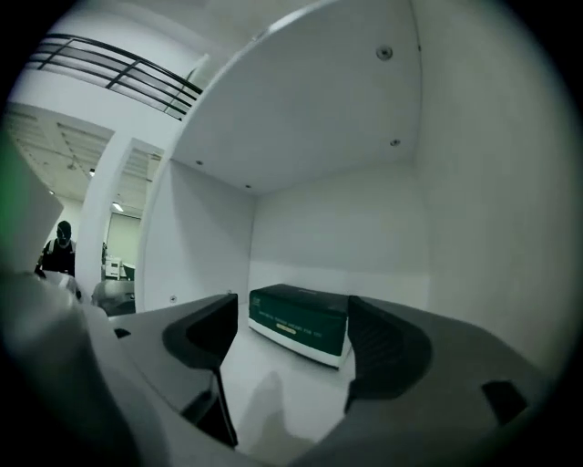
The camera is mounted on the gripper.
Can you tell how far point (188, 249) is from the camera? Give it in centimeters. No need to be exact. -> 23 cm
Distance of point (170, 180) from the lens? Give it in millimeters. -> 201 mm
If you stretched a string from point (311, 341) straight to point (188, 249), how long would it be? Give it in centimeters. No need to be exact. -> 26 cm
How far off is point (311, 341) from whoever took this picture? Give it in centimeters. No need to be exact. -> 14 cm
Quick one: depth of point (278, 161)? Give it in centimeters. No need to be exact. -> 23 cm
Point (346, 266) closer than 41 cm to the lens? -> yes
